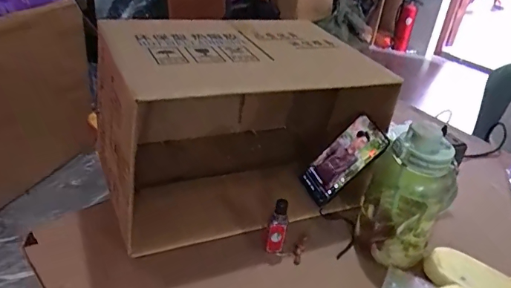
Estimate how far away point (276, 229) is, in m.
0.623
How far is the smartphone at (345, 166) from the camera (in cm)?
72.3
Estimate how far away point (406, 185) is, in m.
0.579
